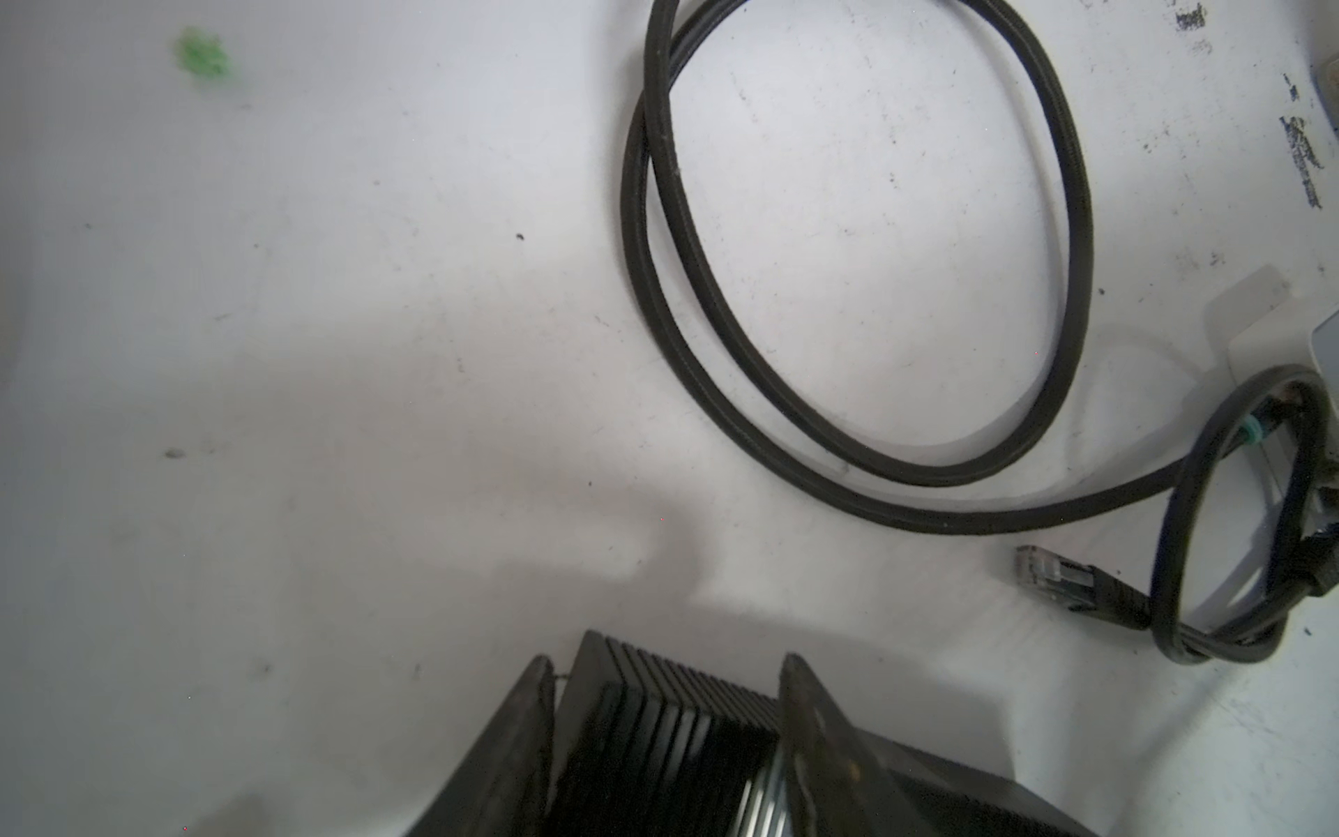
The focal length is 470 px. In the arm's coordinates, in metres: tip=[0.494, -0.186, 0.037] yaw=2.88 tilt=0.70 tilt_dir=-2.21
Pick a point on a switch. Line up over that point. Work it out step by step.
Switch: at (674, 724)
Going straight down, the gripper lands at: (662, 680)
Error right in the image: about 0.001 m
Error up in the image: about -0.006 m
Image right, in the arm's axes = (cos(yaw), sin(yaw)) = (cos(2.88), sin(2.88)) = (-0.966, 0.259)
Image up, in the arm's axes = (-sin(yaw), cos(yaw)) = (-0.259, -0.966)
Move = error right * image right + error up * image up = 0.001 * (-0.966, 0.259) + (-0.006) * (-0.259, -0.966) = (0.001, 0.006) m
Goal = tip + move = (0.494, -0.186) + (0.001, 0.006) = (0.495, -0.180) m
Length of the move = sqrt(0.001^2 + 0.006^2) = 0.006 m
Lined up before moving (within 0.02 m)? 0.006 < 0.02, so yes
